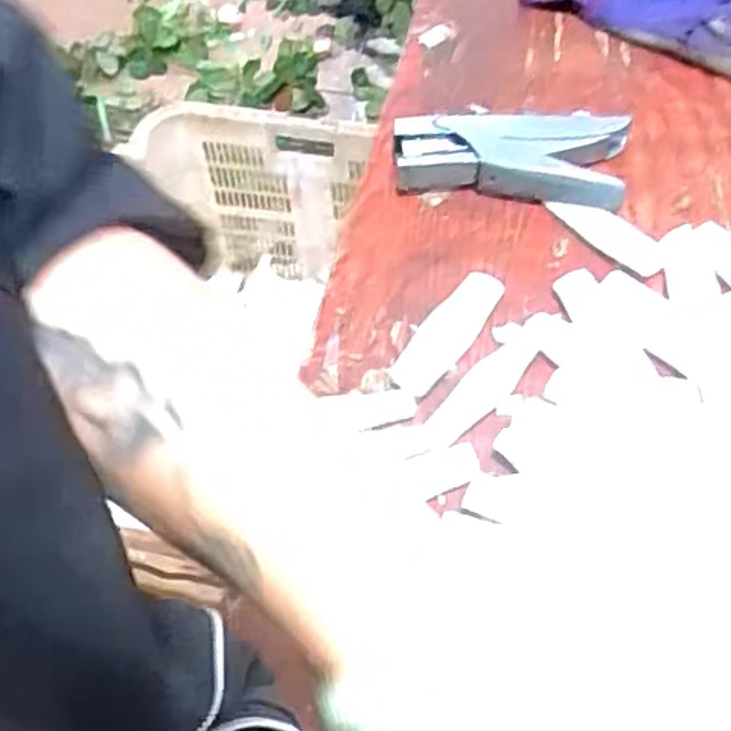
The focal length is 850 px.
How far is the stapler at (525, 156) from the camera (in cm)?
55.2
